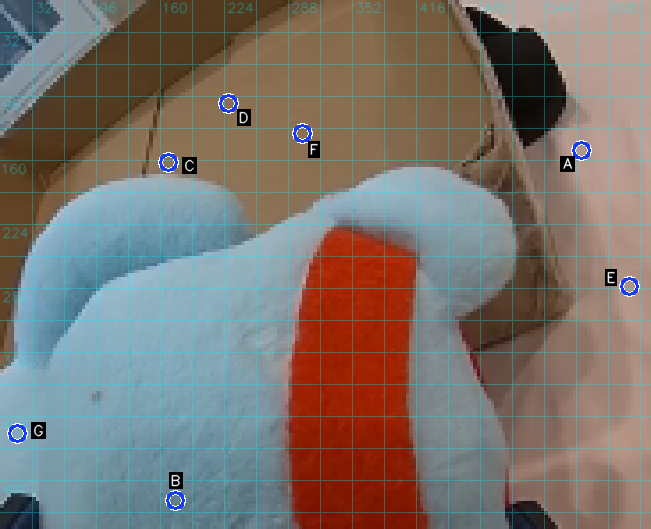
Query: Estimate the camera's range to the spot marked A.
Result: 244 millimeters, roughly.
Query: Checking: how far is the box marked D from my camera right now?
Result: The depth is 357 millimeters.
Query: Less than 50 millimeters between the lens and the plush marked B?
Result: No.
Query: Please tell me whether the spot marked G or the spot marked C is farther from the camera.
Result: My answer is the spot marked C.
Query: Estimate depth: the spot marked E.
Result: About 171 millimeters.
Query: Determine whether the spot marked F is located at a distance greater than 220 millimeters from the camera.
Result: Yes.
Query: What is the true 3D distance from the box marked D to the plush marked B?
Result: roughly 318 millimeters
